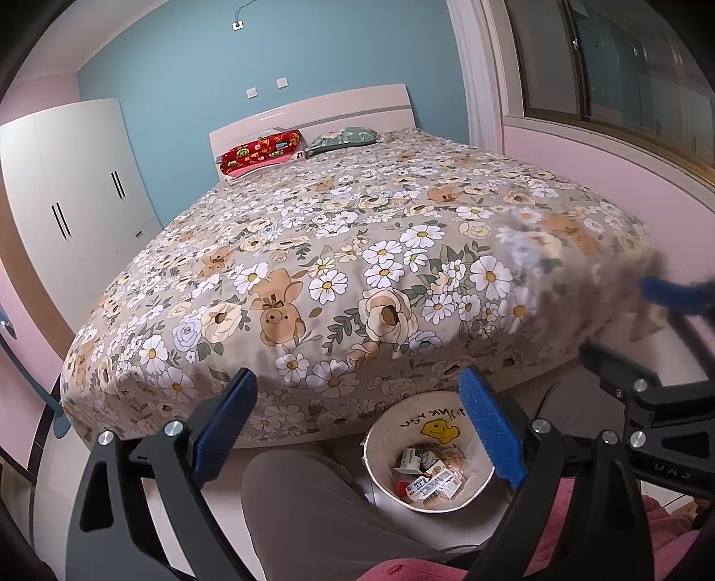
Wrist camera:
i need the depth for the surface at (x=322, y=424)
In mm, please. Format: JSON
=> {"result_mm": 493}
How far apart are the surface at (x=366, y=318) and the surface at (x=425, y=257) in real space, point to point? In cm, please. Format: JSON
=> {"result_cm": 14.5}
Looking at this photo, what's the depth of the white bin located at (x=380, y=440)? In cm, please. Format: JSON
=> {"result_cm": 51.0}
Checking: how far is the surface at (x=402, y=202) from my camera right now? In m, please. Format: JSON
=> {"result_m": 0.673}
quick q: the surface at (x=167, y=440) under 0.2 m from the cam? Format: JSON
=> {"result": true}
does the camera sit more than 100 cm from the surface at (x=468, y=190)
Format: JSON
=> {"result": false}
